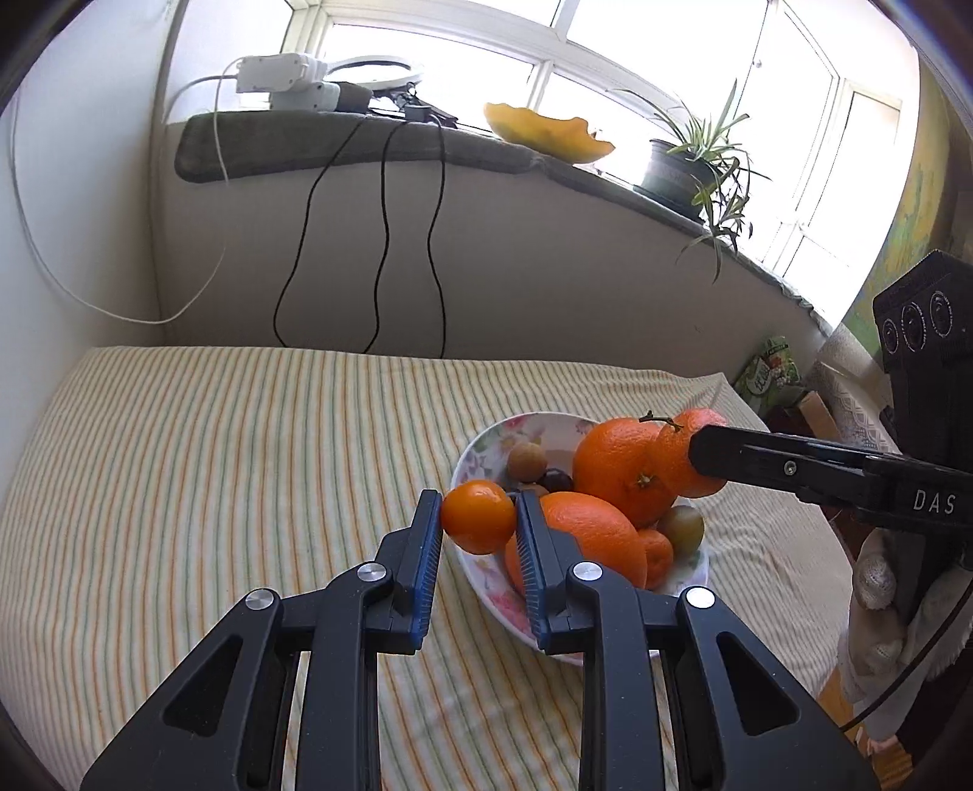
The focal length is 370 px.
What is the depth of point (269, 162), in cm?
28.5
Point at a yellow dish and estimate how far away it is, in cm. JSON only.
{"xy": [547, 131], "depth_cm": 35.1}
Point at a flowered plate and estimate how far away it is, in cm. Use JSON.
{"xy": [486, 452], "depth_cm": 22.6}
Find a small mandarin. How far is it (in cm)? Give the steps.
Pixel: (477, 516)
Opposite edges: (441, 517), (516, 517)
Span in pixels = 516 − 441 = 75 px
Physical span ≈ 2.3 cm
Distance = focal length × physical span / span in pixels = 370 × 2.3 / 75 = 11.3 cm
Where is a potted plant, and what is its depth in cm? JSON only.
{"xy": [699, 159], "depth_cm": 38.1}
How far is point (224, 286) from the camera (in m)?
0.35
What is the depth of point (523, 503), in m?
0.11
